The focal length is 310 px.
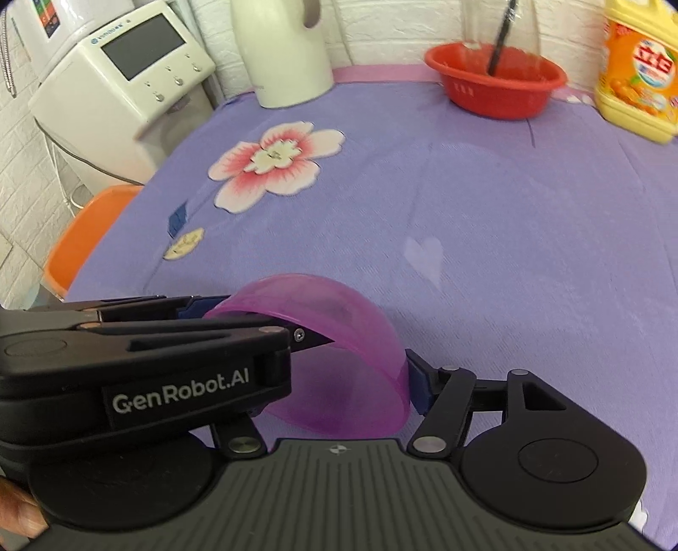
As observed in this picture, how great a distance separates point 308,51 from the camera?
372mm

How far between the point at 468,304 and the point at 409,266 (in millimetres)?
50

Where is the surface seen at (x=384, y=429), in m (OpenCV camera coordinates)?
(0.018, 0.064, 0.120)

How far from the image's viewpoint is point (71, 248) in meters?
0.55

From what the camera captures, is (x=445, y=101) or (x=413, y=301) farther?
(x=445, y=101)

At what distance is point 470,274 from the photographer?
0.674ft

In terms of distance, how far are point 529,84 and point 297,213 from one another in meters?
0.28

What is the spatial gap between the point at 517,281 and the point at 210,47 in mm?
682

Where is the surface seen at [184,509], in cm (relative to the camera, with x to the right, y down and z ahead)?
(-2.5, 3.7, 3.5)

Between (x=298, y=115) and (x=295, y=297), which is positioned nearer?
(x=295, y=297)

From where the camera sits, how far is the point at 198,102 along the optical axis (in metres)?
0.56

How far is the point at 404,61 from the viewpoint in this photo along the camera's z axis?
433 millimetres

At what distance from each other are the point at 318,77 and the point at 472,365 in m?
0.44

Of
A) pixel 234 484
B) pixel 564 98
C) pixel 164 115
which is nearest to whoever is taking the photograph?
pixel 234 484

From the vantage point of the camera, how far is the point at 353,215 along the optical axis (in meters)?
0.26

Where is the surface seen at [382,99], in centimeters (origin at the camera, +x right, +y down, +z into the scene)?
(5.8, -24.0, 38.2)

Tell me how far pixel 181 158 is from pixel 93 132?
29.0 cm

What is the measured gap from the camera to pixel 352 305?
114 millimetres

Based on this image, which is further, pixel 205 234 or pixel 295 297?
pixel 205 234

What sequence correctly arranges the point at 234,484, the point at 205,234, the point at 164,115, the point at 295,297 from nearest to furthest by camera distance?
the point at 234,484 → the point at 295,297 → the point at 205,234 → the point at 164,115

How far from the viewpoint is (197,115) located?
57.8 centimetres

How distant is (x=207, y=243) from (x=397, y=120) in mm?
255

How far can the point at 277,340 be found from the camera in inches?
3.01
